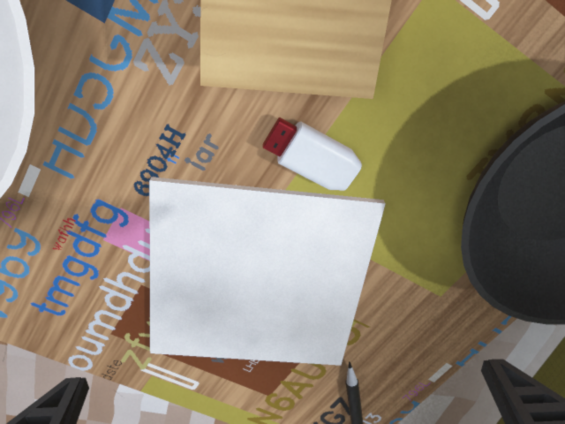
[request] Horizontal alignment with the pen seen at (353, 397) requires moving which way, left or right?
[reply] right
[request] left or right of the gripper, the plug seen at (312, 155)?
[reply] right
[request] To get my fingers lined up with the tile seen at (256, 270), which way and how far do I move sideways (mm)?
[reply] left by 10 millimeters
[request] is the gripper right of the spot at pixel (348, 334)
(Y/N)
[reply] N
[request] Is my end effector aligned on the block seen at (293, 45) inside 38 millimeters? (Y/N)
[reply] N
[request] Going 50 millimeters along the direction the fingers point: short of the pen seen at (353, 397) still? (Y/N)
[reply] Y
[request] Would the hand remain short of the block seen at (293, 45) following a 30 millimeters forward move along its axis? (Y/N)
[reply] Y
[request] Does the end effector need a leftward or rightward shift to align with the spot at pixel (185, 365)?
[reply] left
